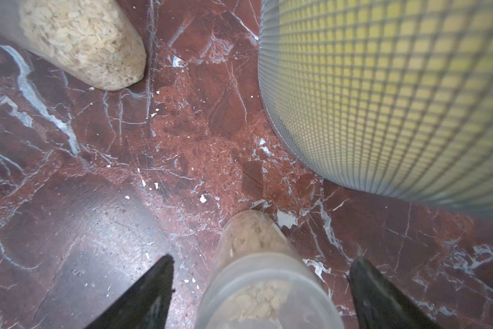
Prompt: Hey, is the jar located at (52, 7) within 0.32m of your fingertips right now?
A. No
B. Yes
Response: B

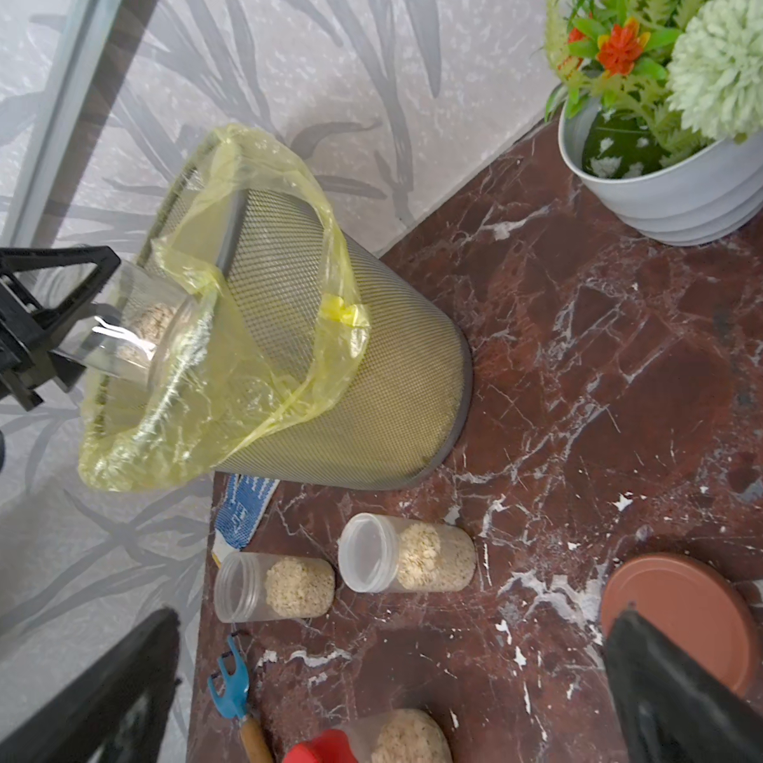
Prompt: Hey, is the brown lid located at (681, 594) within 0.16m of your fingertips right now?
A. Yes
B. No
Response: B

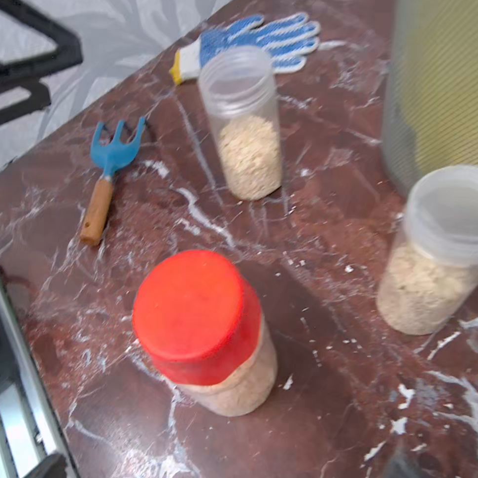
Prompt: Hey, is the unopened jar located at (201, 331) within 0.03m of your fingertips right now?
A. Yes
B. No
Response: B

